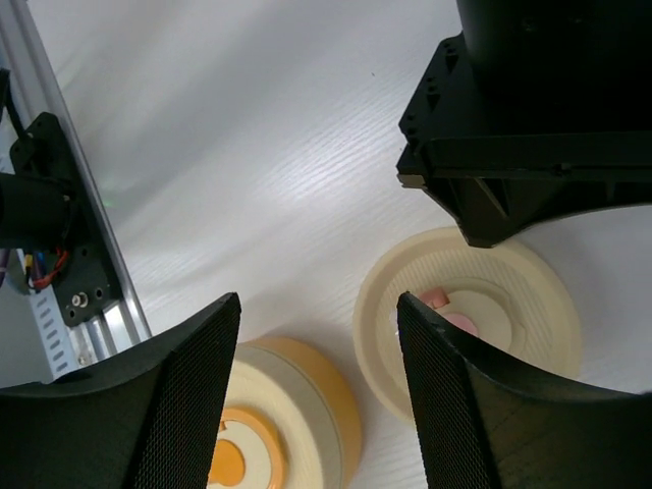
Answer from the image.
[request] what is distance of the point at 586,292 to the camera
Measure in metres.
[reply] 0.202
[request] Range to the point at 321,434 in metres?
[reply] 0.199
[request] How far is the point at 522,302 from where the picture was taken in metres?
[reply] 0.211
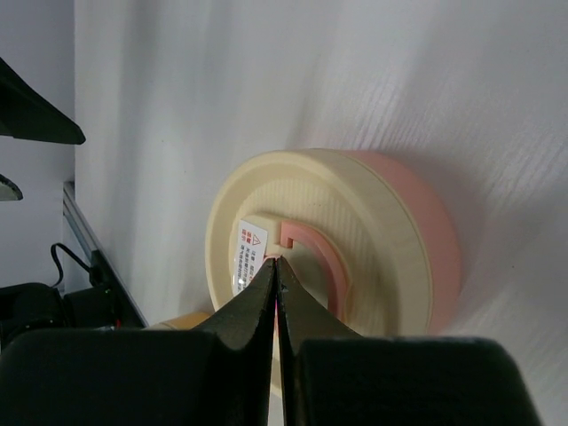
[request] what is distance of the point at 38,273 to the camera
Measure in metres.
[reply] 0.776
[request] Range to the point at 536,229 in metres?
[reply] 0.137
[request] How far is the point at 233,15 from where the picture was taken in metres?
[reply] 0.251
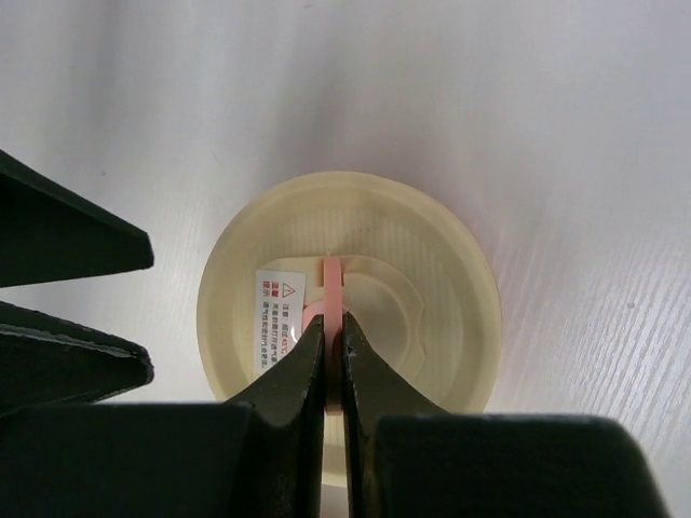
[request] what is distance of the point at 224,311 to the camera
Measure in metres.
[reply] 0.167
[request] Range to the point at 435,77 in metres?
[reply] 0.195
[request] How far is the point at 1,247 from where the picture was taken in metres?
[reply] 0.131
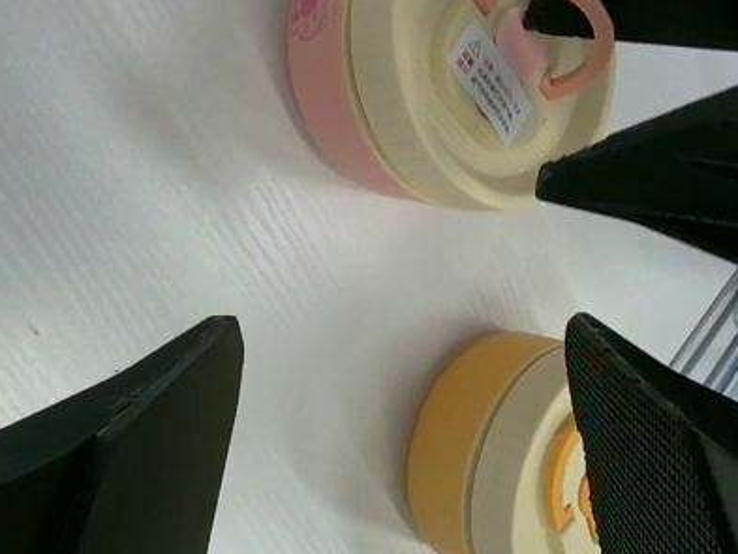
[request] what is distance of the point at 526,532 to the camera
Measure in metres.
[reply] 0.292
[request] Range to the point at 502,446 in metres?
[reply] 0.294
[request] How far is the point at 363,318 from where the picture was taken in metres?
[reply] 0.306
